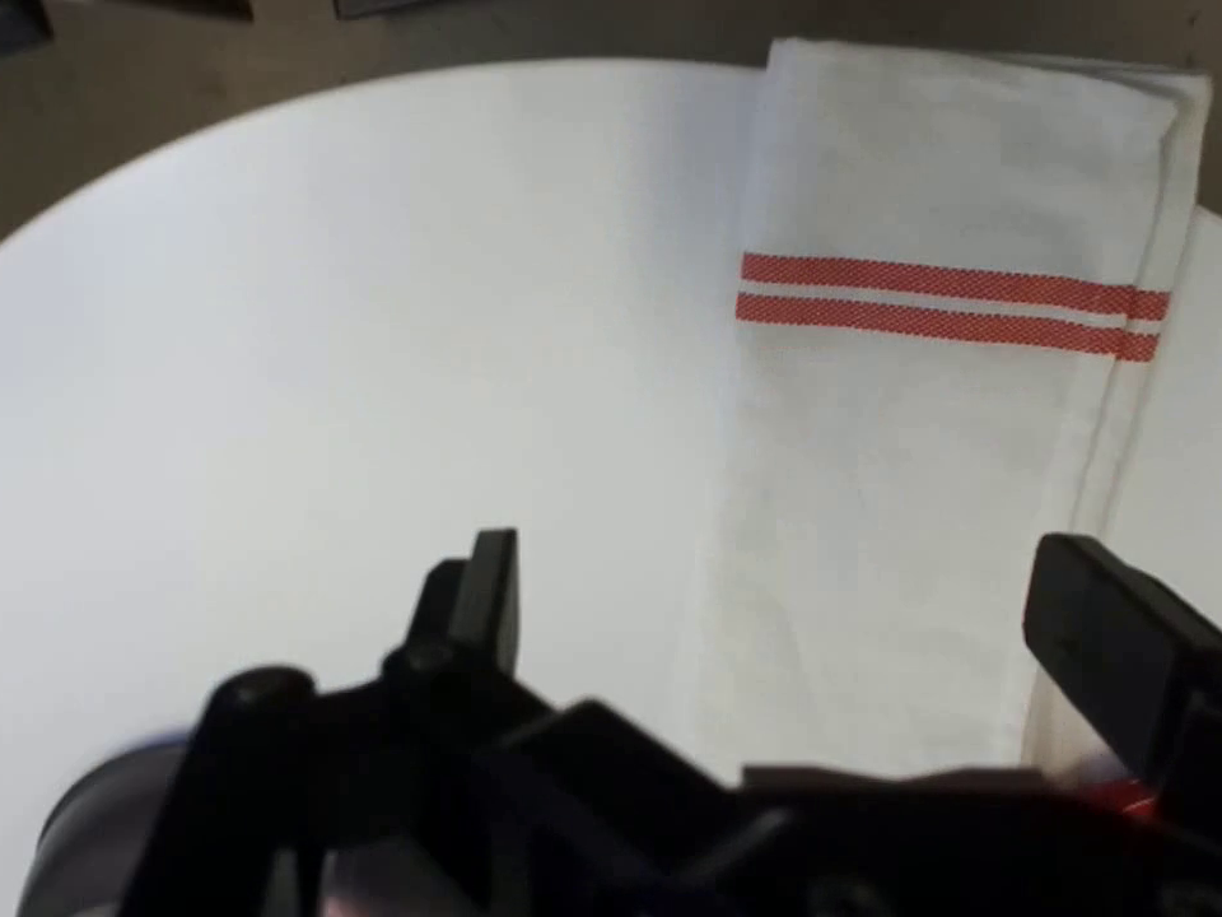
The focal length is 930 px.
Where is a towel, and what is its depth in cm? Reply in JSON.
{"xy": [969, 199], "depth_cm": 31.4}
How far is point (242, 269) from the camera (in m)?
0.356
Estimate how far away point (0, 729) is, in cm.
46.4
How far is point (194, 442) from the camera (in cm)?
38.7
